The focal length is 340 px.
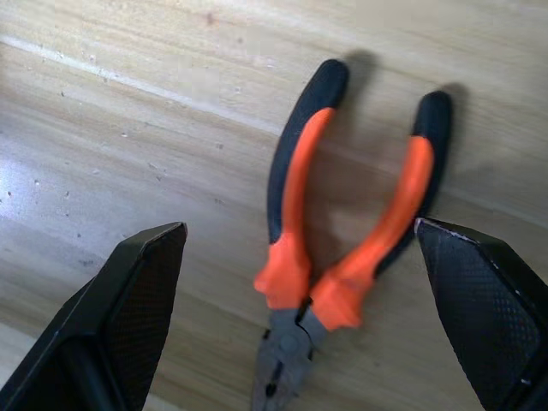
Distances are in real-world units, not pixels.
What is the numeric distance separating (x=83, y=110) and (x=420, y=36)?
14.1cm

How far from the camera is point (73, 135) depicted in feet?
0.50

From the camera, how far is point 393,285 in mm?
132

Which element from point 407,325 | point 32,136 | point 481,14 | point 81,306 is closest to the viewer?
point 81,306

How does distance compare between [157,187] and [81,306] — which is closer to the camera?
[81,306]

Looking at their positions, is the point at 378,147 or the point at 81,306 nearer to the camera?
the point at 81,306

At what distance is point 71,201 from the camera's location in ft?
0.53

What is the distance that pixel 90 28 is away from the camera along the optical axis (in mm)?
142

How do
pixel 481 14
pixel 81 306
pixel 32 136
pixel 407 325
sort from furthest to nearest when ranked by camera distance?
1. pixel 32 136
2. pixel 407 325
3. pixel 481 14
4. pixel 81 306

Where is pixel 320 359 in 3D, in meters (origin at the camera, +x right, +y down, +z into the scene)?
(0.022, 0.067, 0.146)

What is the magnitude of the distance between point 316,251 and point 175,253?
62 mm

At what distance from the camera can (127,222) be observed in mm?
155

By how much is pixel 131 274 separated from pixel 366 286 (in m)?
0.09

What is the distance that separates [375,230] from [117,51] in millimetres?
128

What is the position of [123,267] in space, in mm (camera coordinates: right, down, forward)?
(-30, 13, 69)

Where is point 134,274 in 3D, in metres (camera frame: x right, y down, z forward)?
(-0.027, 0.014, 0.067)

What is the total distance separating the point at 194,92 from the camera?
0.14m

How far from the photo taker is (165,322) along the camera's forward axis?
8.3 cm

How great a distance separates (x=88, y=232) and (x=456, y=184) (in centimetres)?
16.1

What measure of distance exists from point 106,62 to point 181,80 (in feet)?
0.12

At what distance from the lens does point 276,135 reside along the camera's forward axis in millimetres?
133

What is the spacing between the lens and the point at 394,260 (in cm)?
12.5

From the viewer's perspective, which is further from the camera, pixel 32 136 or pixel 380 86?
pixel 32 136
